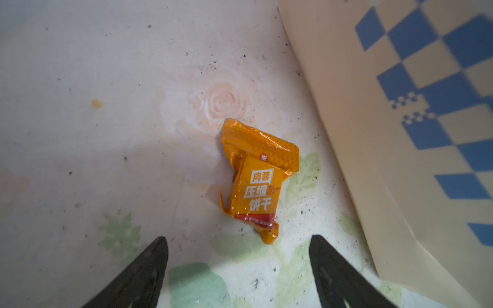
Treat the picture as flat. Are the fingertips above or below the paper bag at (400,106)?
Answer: Below
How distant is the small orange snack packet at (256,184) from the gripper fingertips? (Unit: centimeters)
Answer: 3.9 cm
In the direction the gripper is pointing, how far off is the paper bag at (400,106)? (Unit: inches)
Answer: 0.5 in
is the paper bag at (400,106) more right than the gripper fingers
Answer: Yep
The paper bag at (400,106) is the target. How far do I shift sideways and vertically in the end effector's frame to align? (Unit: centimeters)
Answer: Right 7.1 cm, up 6.9 cm
